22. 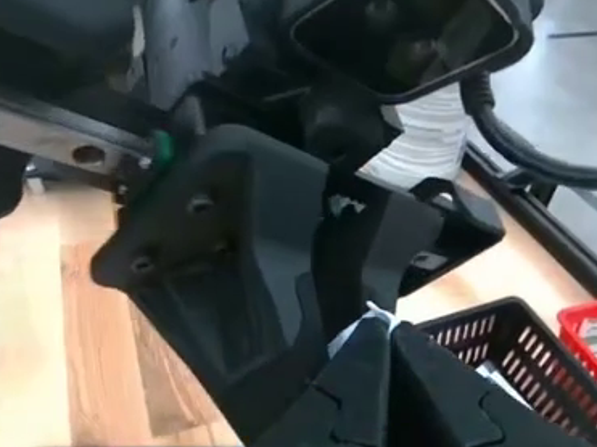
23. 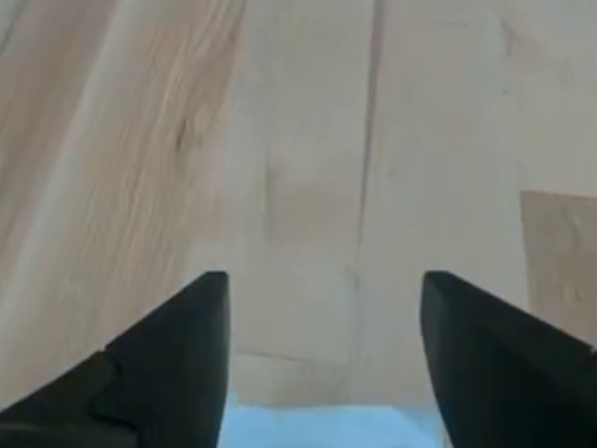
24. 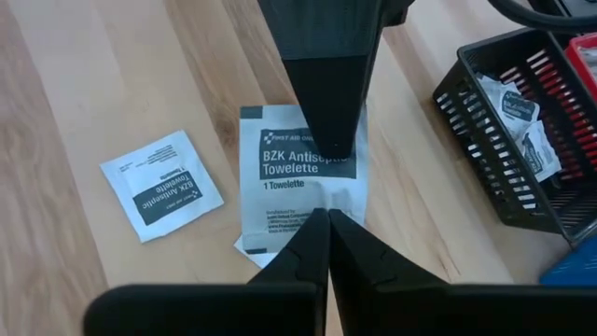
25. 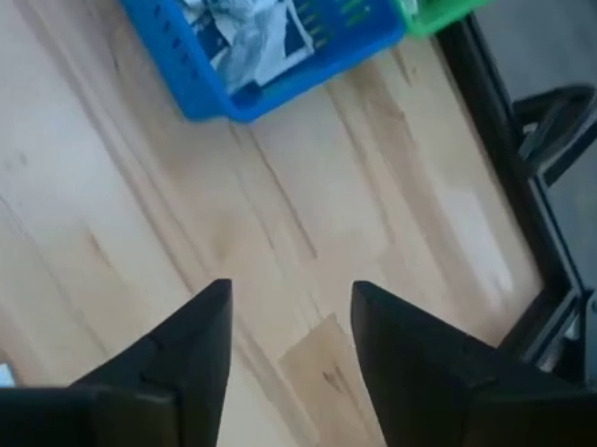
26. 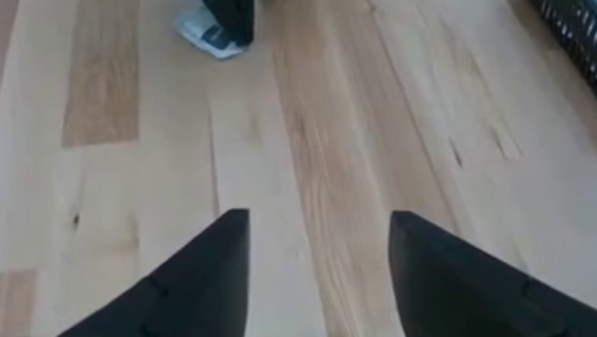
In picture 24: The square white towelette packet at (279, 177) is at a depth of 11.2 centimetres.
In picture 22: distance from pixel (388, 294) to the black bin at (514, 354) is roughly 24.7 centimetres
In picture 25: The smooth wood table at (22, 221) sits 16.5 centimetres from the camera.
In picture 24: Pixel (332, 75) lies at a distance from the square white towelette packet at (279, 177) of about 4.1 centimetres.
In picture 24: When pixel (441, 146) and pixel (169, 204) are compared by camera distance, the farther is pixel (441, 146).
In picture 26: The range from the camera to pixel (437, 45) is 35.9 centimetres.
